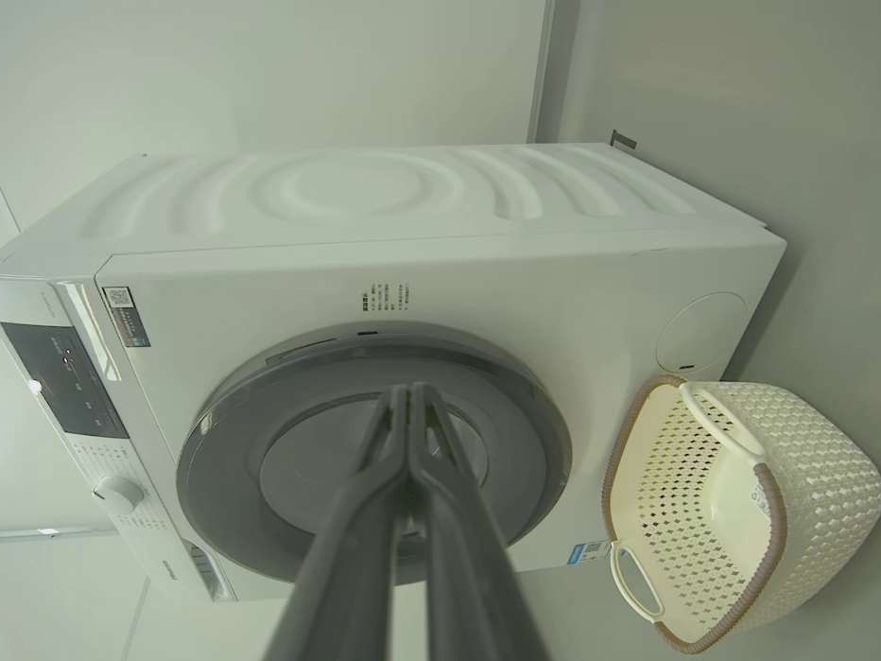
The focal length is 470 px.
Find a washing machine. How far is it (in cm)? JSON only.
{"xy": [237, 289], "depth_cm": 41.7}
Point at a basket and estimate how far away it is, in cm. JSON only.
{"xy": [741, 493], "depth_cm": 57.8}
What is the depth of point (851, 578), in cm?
44.2
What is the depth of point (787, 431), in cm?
42.0
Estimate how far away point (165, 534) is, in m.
0.60
